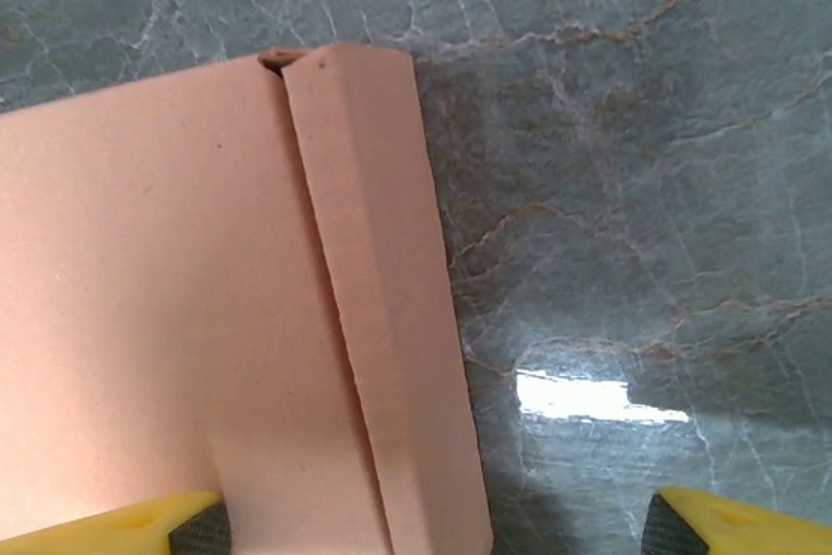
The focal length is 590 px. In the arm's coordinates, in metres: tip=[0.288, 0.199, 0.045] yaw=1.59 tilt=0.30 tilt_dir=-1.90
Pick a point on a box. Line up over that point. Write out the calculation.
Box: at (140, 313)
Spot straight below the gripper: (434, 514)
Offset right in the picture ≈ -0.041 m
Offset up in the picture ≈ 0.033 m
Picture right, in the arm's axes = (cos(yaw), sin(yaw)) = (cos(1.59), sin(1.59)) = (-0.019, 1.000)
Picture up, in the arm's axes = (-sin(yaw), cos(yaw)) = (-1.000, -0.019)
Move = offset right × picture right + offset up × picture up = -0.041 × (-0.019, 1.000) + 0.033 × (-1.000, -0.019) = (-0.032, -0.042) m
New position = tip + move = (0.288, 0.199) + (-0.032, -0.042) = (0.256, 0.157) m
Distance to move = √((-0.032)² + (-0.042)²) = 0.053 m
Lined up before moving (within 0.02 m)? 0.053 ≥ 0.02, so no
